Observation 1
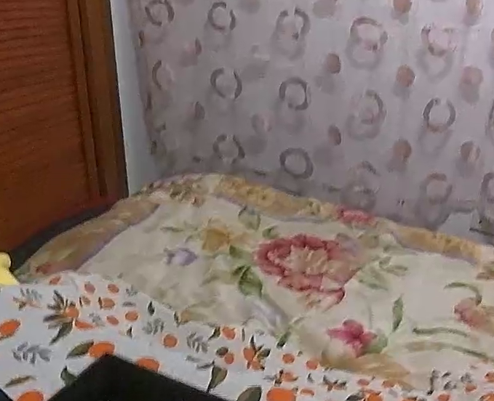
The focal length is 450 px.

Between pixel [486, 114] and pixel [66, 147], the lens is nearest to pixel [66, 147].
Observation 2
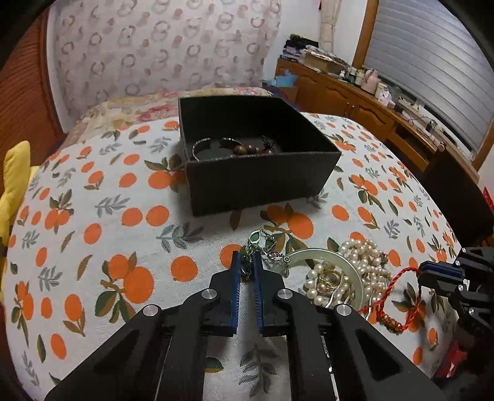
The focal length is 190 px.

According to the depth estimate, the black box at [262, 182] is 0.14m from the camera.
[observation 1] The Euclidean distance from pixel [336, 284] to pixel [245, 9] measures 1.44m.
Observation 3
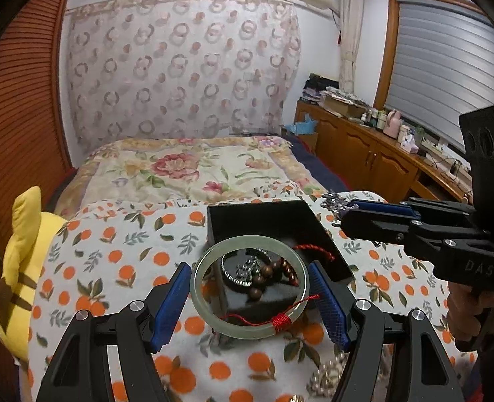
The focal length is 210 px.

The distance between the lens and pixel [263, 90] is 1.88m.
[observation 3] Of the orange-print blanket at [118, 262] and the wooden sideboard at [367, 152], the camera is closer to the orange-print blanket.
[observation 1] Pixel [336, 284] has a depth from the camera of 0.99m.
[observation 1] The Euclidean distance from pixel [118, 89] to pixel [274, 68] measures 0.77m.
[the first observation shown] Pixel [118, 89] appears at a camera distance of 2.14m.
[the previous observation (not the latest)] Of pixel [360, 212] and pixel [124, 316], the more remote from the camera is pixel [360, 212].
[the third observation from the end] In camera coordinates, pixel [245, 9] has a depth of 1.94m.
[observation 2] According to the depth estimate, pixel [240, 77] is 1.72m from the camera.
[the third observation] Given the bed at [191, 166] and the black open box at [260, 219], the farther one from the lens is the bed.
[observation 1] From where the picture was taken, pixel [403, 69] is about 1.81m away.
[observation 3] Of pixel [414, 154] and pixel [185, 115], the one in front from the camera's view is pixel [414, 154].
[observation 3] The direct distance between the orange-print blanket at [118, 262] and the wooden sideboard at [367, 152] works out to 1.66m.
